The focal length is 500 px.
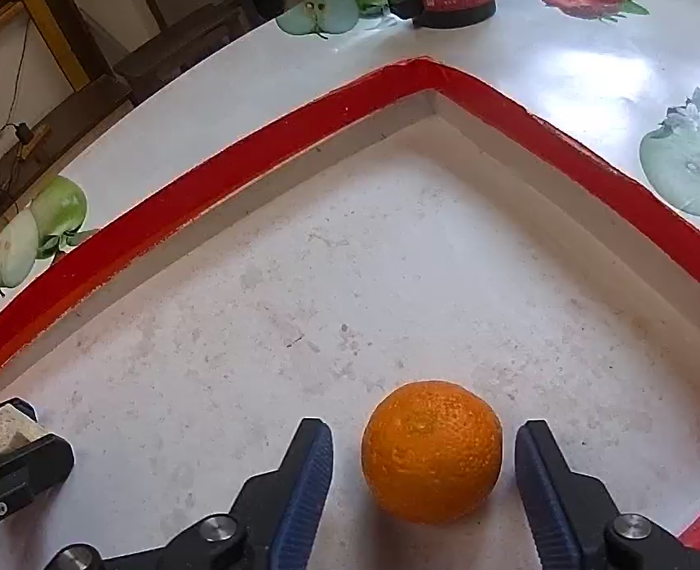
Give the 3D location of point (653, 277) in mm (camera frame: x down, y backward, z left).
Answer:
(-3, -138, -95)

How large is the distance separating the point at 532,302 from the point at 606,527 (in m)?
0.089

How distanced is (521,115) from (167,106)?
0.216m

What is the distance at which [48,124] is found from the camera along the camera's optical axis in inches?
63.59

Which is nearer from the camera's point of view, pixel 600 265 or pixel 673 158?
pixel 600 265

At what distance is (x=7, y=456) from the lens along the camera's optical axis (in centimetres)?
13.7

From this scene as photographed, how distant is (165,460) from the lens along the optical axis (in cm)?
15.4

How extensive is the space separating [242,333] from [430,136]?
117 mm

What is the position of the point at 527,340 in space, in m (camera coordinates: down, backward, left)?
(0.017, -0.143, -0.053)

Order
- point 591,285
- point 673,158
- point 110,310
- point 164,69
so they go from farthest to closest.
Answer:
point 164,69
point 110,310
point 673,158
point 591,285

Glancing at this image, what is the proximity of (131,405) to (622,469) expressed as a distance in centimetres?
16.5

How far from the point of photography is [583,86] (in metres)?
0.215

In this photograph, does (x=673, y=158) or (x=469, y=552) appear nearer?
(x=469, y=552)

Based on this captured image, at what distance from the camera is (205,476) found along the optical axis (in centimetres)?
14.6

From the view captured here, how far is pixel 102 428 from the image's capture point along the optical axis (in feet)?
0.558

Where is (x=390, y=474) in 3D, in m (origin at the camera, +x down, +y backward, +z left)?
(0.043, -0.108, -0.008)

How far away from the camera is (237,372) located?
167mm

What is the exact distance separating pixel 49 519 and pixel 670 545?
19.7cm

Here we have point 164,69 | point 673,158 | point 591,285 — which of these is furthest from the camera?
point 164,69

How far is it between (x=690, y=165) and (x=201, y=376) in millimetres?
208

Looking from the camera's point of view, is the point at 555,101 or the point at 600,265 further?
the point at 555,101

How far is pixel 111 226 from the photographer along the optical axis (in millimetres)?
198

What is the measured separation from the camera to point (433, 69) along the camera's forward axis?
0.202 m
